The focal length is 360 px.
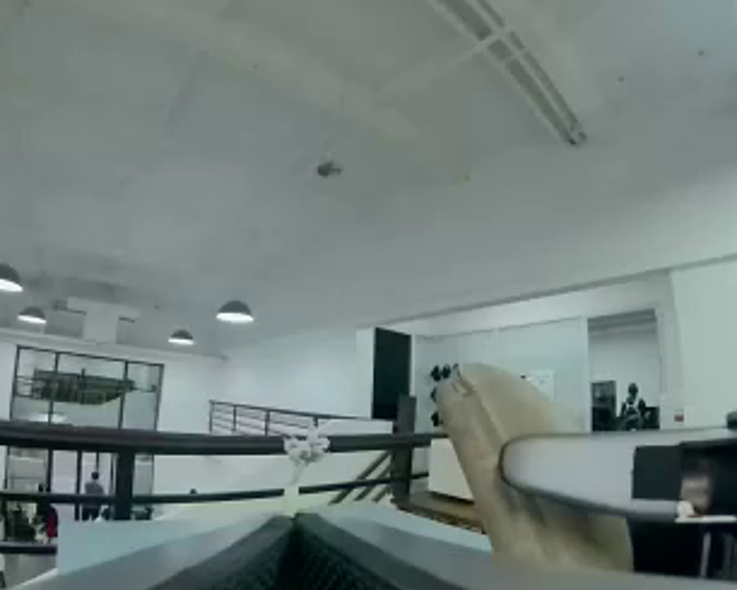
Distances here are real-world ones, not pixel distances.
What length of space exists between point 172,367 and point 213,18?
6453 millimetres

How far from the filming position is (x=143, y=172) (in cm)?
339.4

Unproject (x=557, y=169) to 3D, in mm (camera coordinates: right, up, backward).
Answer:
(1718, 1124, -3174)

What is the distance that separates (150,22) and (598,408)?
670.8 cm

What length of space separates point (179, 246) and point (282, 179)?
7.080 ft

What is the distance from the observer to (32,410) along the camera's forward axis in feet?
16.20

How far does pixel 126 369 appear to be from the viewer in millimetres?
6191

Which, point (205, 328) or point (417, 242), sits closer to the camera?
point (417, 242)

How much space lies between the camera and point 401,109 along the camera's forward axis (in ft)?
10.07

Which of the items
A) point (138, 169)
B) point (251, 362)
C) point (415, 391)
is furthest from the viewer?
point (251, 362)

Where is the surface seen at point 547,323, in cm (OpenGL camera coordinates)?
(242.0, -35.4, -483.1)

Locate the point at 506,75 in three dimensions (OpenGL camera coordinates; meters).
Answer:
(1.032, 1.554, -2.436)

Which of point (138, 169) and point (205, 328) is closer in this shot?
point (138, 169)

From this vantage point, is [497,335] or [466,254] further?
[497,335]

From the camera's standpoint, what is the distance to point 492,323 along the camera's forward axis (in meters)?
5.23

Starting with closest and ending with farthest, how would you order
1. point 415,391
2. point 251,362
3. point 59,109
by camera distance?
point 59,109, point 415,391, point 251,362

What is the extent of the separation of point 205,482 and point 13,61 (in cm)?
726.3

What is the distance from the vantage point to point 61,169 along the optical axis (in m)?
3.02

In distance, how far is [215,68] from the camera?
2.48 metres

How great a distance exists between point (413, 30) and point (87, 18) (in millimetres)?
2329

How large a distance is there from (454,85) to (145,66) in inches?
97.05

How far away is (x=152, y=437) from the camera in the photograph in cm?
103.2

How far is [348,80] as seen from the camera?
9.161ft
